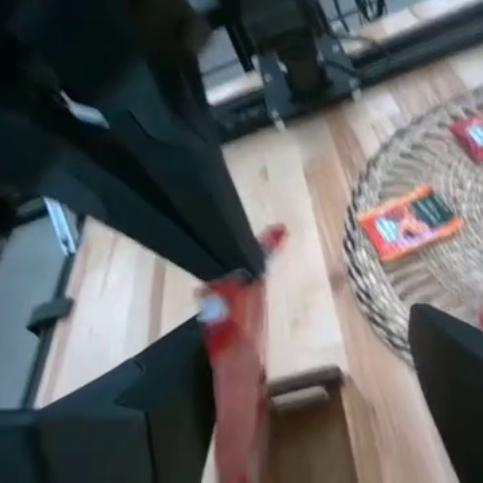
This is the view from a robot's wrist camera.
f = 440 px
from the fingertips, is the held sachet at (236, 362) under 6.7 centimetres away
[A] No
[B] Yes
[B] Yes
